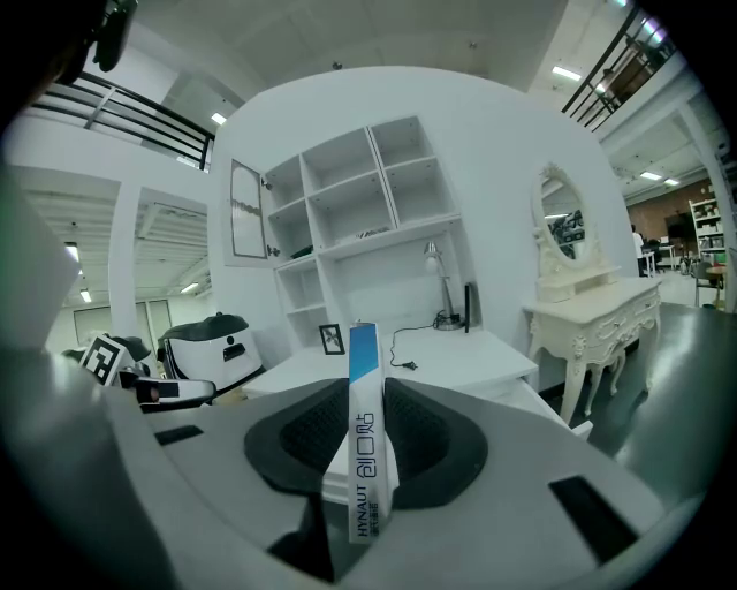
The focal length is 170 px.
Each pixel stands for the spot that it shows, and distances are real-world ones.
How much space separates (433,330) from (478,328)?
220 millimetres

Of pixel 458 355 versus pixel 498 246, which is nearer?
pixel 458 355

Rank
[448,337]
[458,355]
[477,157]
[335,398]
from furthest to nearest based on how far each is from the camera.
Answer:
[477,157] → [448,337] → [458,355] → [335,398]

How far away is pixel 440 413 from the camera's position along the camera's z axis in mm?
61

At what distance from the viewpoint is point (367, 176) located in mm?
746

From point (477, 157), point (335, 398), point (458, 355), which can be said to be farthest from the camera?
point (477, 157)

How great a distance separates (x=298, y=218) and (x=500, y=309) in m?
1.32

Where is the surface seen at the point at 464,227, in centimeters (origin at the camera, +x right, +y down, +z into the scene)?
(40.0, -27.9, 64.8)

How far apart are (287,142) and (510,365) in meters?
1.84

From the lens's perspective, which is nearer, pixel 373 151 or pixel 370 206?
pixel 373 151

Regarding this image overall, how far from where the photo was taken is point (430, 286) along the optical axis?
93.7cm

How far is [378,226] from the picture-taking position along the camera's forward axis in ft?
3.16

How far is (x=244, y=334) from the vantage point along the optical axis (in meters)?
1.00

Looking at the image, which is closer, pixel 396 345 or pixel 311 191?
pixel 396 345

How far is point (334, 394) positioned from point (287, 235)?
1.14 meters

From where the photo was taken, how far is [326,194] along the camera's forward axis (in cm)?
82.1

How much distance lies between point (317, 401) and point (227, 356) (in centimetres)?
114.1

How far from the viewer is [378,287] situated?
3.295 ft

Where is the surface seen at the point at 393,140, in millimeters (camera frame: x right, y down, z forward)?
(139, -879, 794)

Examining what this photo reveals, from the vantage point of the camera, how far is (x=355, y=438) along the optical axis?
0.09m

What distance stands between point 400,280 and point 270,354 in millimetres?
1169

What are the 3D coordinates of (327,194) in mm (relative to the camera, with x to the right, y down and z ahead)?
(-215, -523, 823)

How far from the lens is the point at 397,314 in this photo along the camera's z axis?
99.1cm
